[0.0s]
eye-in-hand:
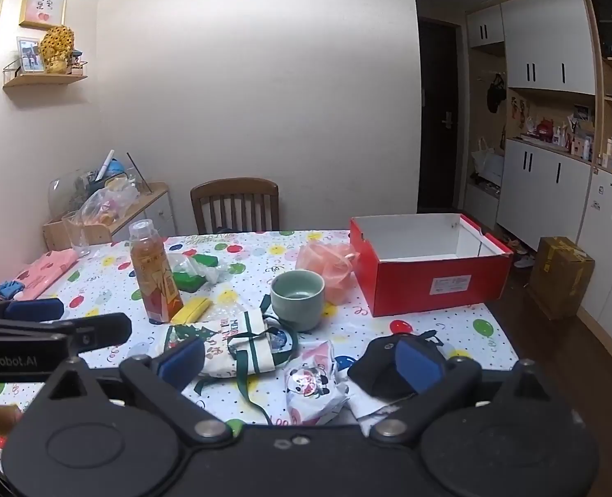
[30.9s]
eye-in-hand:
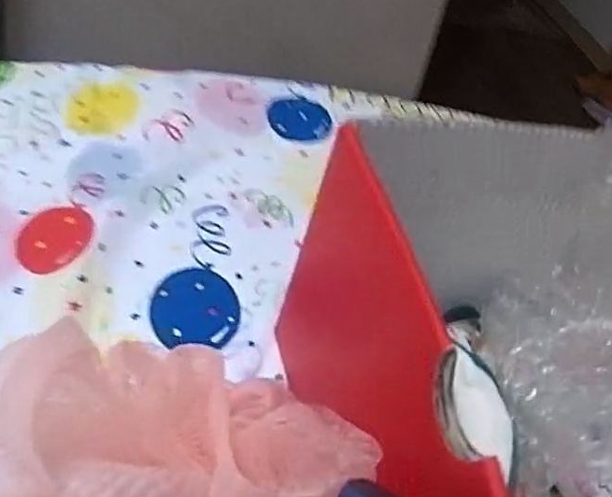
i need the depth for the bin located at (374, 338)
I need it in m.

0.197

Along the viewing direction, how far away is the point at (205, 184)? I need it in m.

0.343

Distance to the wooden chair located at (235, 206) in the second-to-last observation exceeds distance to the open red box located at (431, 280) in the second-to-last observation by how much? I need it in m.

1.023

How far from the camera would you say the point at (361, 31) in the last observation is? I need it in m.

1.201

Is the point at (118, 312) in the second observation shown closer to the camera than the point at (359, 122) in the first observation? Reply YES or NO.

YES

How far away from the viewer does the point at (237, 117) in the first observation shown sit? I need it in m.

1.336

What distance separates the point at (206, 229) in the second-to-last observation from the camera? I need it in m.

1.546

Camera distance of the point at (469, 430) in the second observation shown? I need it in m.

0.160

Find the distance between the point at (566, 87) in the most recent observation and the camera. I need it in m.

2.245

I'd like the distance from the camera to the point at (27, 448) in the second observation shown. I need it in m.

0.126

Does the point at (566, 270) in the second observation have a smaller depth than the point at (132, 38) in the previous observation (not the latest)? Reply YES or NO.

YES

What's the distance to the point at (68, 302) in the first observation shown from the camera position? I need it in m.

0.574

